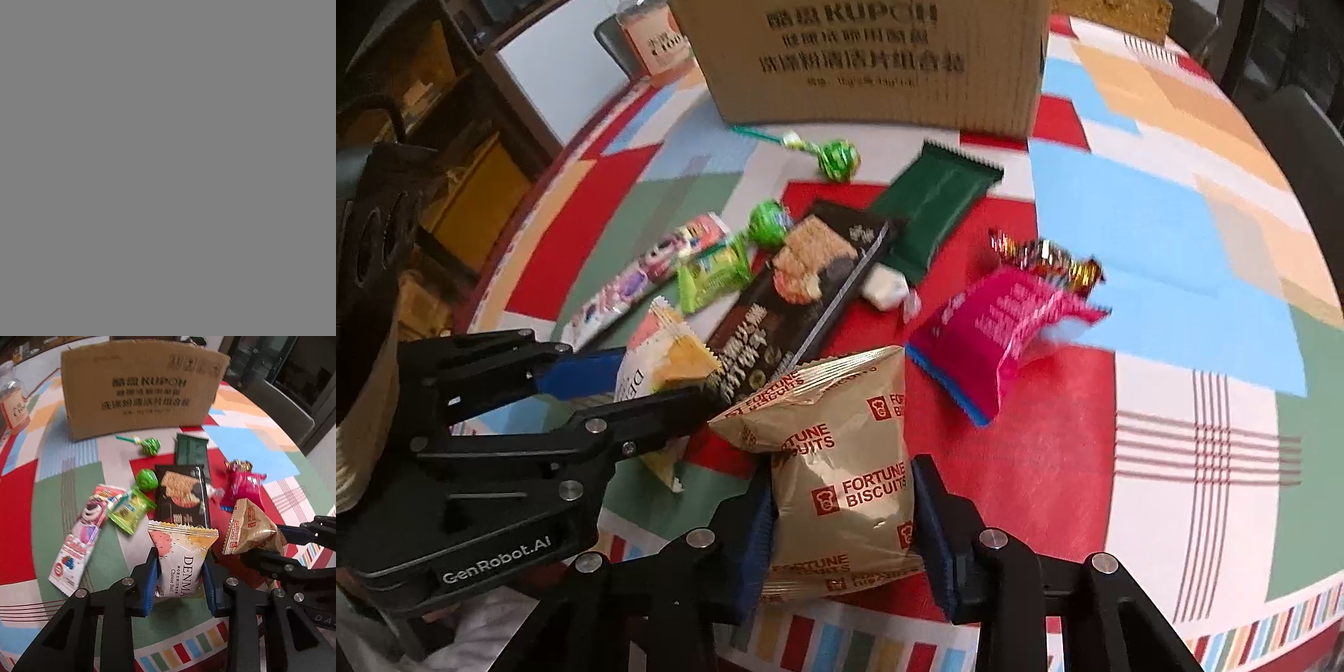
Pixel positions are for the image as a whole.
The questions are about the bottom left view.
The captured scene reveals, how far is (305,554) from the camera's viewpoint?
0.575ft

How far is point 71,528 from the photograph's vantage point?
15.1 cm

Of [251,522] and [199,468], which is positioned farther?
[199,468]

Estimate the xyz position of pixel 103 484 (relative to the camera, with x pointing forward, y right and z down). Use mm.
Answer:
(184, -79, -25)

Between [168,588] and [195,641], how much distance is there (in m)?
0.083

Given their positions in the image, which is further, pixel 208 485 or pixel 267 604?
pixel 208 485

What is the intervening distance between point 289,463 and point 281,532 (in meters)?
0.289

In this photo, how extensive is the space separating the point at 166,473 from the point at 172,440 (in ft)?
0.299

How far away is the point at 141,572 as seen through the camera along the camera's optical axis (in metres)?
0.087

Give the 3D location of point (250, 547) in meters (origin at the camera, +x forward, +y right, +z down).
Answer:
(0.111, 0.065, 0.034)

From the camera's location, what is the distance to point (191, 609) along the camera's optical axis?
0.129m

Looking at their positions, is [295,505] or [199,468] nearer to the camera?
[199,468]

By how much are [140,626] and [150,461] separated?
0.645ft

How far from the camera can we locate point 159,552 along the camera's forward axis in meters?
0.104

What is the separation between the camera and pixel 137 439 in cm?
18.2

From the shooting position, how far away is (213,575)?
0.277 feet

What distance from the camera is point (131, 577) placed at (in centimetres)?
8.3
